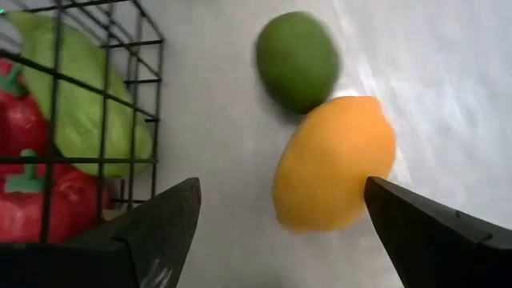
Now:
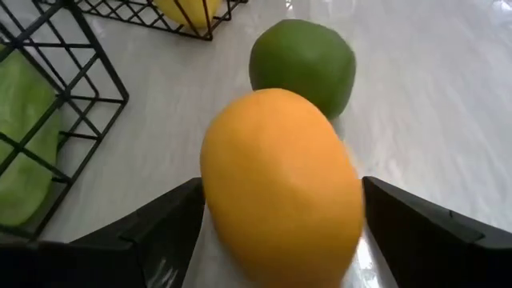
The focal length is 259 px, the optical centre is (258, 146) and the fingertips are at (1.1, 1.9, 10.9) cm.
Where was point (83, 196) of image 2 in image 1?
[170, 128]
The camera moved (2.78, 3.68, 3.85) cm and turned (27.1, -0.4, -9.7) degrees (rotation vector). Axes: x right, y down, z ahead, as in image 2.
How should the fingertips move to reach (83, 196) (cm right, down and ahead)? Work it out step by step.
Match in image 1: (170, 128)
Lens distortion: small
With the camera's turn undone = (170, 128) rotated by (-27.1, 0.4, 9.7) degrees = (160, 239)
Parallax in x = 160 − 83 = 77 px
Pixels from centre = 160 − 258 = -98 px
Depth = (focal length × move right − pixels from centre × move ahead) / parallax = (259 × 2.78 − (-98) × 3.85) / 77 = (720.02 − (-377.3)) / 77 = 1097.32 / 77 = 14.3 cm
Right of the camera = (x − centre x) × depth / focal length = (83 − 258) × 14.3 / 259 = -9.7 cm
Down from the camera = (y − centre y) × depth / focal length = (196 − 146) × 14.3 / 259 = 2.8 cm
Offset = (right, down, depth) − fingertips = (-9.7, 2.8, 14.3) − (1.1, 1.9, 10.9) = (-10.8, 0.9, 3.4) cm
Between the fingers? no
